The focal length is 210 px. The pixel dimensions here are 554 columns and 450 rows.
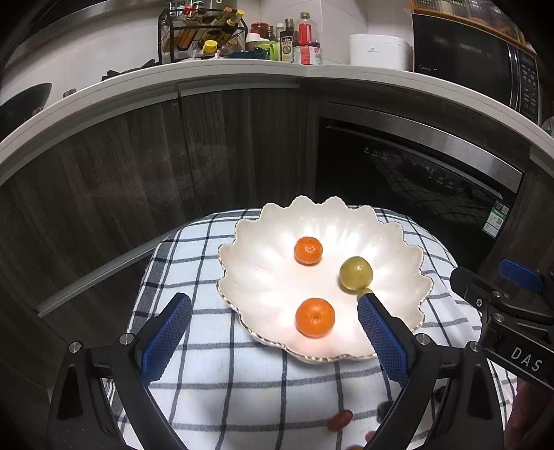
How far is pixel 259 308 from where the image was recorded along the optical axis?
26.0 centimetres

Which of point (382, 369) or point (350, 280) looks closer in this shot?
point (382, 369)

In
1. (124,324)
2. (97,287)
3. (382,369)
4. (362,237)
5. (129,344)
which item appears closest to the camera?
(129,344)

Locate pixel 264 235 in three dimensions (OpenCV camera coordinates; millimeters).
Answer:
(-16, 0, 342)

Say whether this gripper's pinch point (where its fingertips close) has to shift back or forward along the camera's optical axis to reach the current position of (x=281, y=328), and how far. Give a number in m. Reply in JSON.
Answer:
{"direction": "forward", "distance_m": 0.107}

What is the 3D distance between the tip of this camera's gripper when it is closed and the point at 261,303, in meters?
0.15

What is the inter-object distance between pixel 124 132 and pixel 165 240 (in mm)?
240

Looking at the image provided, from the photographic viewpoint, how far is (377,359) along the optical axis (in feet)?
0.68

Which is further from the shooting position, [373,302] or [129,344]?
[373,302]

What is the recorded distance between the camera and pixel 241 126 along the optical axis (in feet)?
1.57

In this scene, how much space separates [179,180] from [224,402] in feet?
1.45

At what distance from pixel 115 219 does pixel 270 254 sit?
13.92 inches

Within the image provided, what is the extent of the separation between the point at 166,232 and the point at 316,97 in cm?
57.2

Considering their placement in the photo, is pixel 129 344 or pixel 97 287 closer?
pixel 129 344

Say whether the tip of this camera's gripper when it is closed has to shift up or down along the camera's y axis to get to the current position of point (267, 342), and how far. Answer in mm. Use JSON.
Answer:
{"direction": "down", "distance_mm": 63}

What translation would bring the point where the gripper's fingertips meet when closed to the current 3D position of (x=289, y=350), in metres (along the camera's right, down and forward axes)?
(0.014, 0.070, 0.043)

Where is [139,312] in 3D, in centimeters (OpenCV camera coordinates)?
(-19.8, 11.3, 25.1)

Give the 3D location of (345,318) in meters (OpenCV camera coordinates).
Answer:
(0.093, 0.110, 0.253)

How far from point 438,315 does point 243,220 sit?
339mm

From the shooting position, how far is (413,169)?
42.4cm

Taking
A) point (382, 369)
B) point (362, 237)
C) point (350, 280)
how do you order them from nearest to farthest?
1. point (382, 369)
2. point (350, 280)
3. point (362, 237)

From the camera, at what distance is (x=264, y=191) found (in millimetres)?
642

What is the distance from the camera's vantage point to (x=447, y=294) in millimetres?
250

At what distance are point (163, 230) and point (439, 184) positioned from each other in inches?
26.83

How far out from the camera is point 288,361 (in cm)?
21.7

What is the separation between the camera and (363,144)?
50.4cm

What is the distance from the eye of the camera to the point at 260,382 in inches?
7.72
